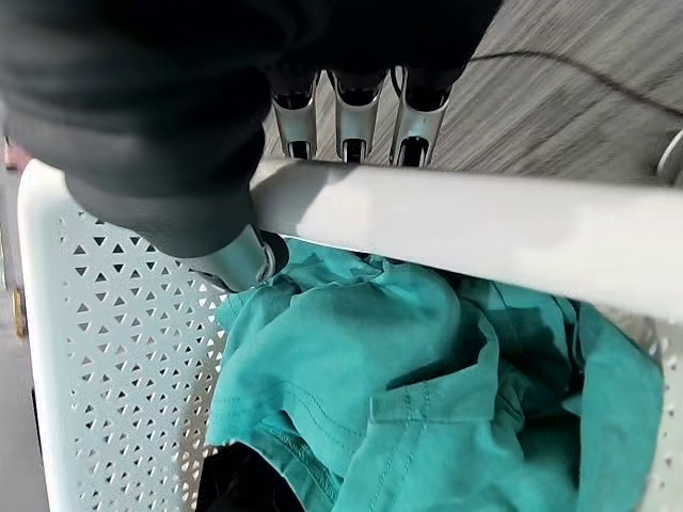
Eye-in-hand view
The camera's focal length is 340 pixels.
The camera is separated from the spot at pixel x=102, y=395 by eighteen centimetres.
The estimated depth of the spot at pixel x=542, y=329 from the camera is sixteen centimetres.
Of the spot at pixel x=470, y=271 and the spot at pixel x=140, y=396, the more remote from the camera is the spot at pixel x=140, y=396.
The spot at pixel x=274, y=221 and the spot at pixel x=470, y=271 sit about five centimetres from each other.
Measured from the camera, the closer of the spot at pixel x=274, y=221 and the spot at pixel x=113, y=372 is the spot at pixel x=274, y=221.
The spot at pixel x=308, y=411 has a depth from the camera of seventeen centimetres.
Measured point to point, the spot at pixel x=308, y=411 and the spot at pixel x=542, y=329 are twelve centimetres apart.
